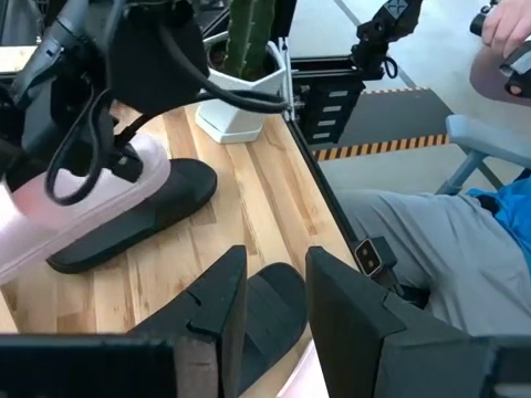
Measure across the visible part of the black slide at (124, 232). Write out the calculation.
Actual size ≈ 24.2 cm
Opposite edges: (73, 274), (208, 166)
Size in the image = √((208 - 73)² + (274 - 166)²) = 173 px
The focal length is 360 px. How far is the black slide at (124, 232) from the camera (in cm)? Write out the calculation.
Depth = focal length × actual size / size in the image = 360 × 24.2 / 173 = 50.4 cm
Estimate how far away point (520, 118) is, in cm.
247.3
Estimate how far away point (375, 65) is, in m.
0.810
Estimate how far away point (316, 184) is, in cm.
61.9
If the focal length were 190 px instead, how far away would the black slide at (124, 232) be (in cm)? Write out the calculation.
Depth = focal length × actual size / size in the image = 190 × 24.2 / 173 = 26.6 cm
